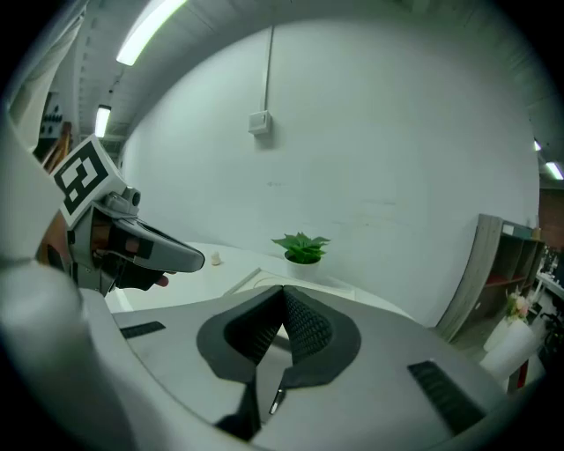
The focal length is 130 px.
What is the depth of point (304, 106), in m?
0.45
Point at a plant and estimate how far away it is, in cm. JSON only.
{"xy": [304, 251], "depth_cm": 36.0}
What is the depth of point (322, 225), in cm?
51.5
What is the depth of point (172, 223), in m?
0.92
